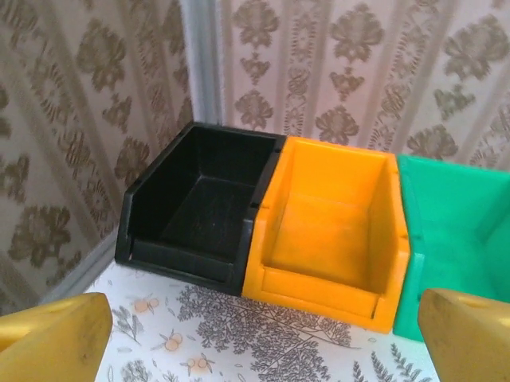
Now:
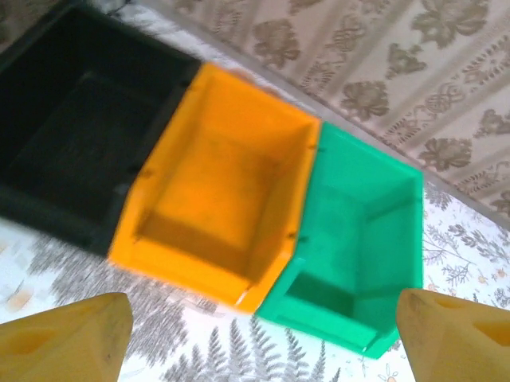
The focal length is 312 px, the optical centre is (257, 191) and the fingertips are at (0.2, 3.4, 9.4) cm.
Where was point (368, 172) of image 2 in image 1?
[460, 190]
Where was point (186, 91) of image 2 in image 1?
[280, 154]
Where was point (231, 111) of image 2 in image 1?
[316, 169]
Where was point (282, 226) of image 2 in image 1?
[391, 233]
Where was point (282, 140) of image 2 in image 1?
[366, 182]
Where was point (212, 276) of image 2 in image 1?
[337, 294]
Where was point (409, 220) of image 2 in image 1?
out of view
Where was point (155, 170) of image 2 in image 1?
[270, 206]
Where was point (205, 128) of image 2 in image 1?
[298, 193]
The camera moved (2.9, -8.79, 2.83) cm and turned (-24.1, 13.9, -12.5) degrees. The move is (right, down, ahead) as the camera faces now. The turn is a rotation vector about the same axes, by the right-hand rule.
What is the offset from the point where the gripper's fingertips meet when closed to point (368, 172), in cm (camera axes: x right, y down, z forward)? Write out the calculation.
Match in image 1: (460, 190)
Lens distortion: small
Corrected for the turn = (460, 190) rotated by (24.1, -13.9, 12.5) degrees = (384, 95)
Parallax in y = 95 - 172 = -77 px
Pixels from centre = 95 - 191 = -96 px
Depth = (focal length * move down - pixels from centre * move ahead) / parallax = (312 * (-8.79) - (-96) * 2.83) / (-77) = (-2742.48 - (-271.68)) / (-77) = -2470.8 / (-77) = 32.1 cm
Right of the camera = (x - centre x) * depth / focal length = (368 - 257) * 32.1 / 312 = 11.4 cm
Down from the camera = (y - centre y) * depth / focal length = (172 - 191) * 32.1 / 312 = -2.0 cm
Offset = (right, down, depth) - fingertips = (11.4, -2.0, 32.1) - (0.2, 3.4, 9.4) = (11.2, -5.4, 22.7) cm
Between the fingers? no
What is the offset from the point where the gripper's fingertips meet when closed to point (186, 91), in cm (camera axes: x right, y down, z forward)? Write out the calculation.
Match in image 1: (280, 154)
Lens distortion: small
Corrected for the turn = (280, 154) rotated by (24.1, -13.9, 12.5) degrees = (226, 2)
Parallax in y = 2 - 91 = -89 px
Pixels from centre = 2 - 191 = -189 px
Depth = (focal length * move down - pixels from centre * move ahead) / parallax = (312 * (-8.79) - (-189) * 2.83) / (-89) = (-2742.48 - (-534.87)) / (-89) = -2207.61 / (-89) = 24.8 cm
Right of the camera = (x - centre x) * depth / focal length = (186 - 257) * 24.8 / 312 = -5.6 cm
Down from the camera = (y - centre y) * depth / focal length = (91 - 191) * 24.8 / 312 = -7.9 cm
Offset = (right, down, depth) - fingertips = (-5.6, -7.9, 24.8) - (0.2, 3.4, 9.4) = (-5.8, -11.3, 15.4) cm
Between the fingers? no
